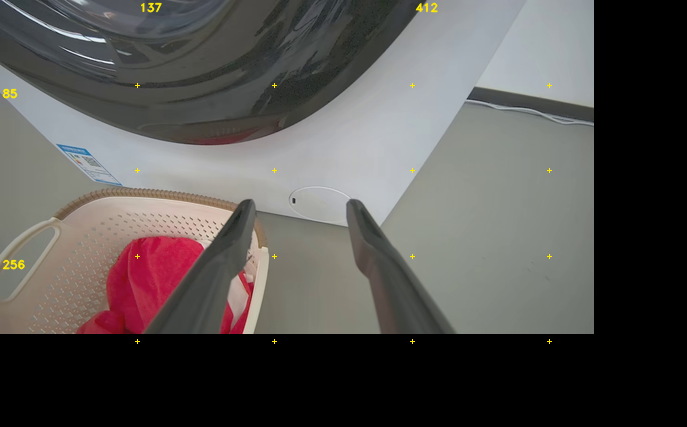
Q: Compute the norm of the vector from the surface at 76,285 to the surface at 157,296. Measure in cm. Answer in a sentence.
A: The 3D distance between the surface at 76,285 and the surface at 157,296 comes to 12.5 cm.
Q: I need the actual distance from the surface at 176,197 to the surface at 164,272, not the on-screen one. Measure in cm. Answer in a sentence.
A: The direct distance between the surface at 176,197 and the surface at 164,272 works out to 12.7 cm.
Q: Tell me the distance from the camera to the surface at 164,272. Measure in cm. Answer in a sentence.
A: From the look of it, the surface at 164,272 is 36.6 cm from the camera.
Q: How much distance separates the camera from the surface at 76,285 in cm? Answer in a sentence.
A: The surface at 76,285 appears at a camera distance of 33.2 cm.
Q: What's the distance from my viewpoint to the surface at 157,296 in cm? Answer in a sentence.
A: The surface at 157,296 lies at roughly 33.7 cm from the camera.
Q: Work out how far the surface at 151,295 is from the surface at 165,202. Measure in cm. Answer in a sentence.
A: Measured in 3D, the distance from the surface at 151,295 to the surface at 165,202 is 14.1 cm.
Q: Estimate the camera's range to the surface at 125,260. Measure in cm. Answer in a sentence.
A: From where the picture was taken, the surface at 125,260 is about 37.9 cm away.
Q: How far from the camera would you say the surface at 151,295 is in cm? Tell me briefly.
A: The camera depth at the surface at 151,295 is 34.2 cm.
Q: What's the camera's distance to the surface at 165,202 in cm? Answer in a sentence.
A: In camera coordinates, the surface at 165,202 has a depth of 35.9 cm.
